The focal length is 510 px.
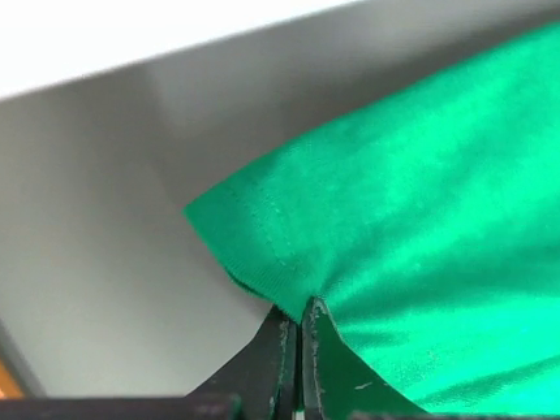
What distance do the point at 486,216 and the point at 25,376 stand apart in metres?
0.189

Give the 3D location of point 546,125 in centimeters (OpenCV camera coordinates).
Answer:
(8.1, -2.6, 15.4)

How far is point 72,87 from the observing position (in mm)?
162

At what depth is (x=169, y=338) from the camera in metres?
0.197

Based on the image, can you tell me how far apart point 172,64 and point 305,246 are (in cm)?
6.8

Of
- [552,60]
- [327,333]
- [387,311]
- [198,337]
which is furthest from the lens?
[198,337]

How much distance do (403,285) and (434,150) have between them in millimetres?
46

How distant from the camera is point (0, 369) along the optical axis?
0.189 metres

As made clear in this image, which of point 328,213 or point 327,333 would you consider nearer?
point 327,333

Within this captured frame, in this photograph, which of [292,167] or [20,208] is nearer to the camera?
[292,167]

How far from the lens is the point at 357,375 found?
0.283 feet

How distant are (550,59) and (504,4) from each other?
2.1 cm

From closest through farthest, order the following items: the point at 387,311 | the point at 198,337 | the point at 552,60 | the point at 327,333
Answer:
the point at 327,333, the point at 552,60, the point at 387,311, the point at 198,337

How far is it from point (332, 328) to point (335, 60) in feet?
0.272

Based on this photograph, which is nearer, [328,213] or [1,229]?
[328,213]

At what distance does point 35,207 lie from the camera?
178mm

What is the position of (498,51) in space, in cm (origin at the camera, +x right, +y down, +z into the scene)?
(6.4, -4.6, 14.9)

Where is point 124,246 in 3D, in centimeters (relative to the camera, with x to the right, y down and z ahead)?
(-5.5, 1.3, 18.2)

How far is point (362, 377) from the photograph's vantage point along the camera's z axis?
0.086 meters

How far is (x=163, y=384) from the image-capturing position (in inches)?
8.09

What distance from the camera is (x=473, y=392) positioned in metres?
0.190

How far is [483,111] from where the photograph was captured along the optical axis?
0.152 m
